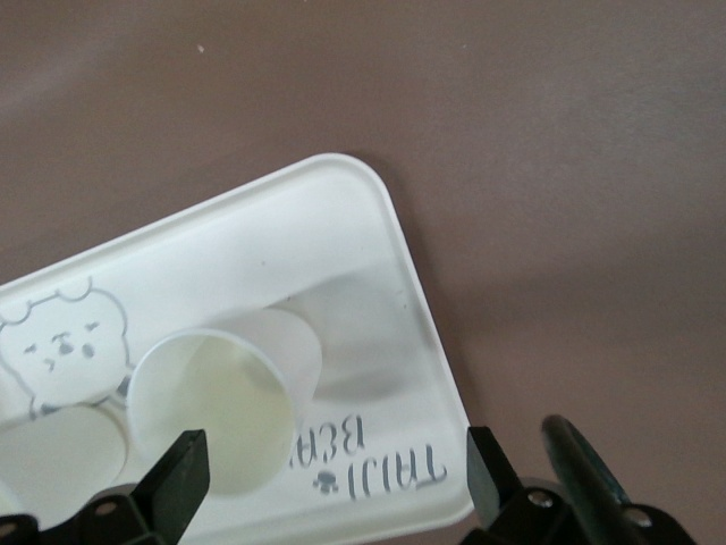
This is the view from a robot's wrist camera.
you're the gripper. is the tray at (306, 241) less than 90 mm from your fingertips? Nope
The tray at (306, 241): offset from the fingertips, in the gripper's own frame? Left 22 mm / up 68 mm / forward 96 mm
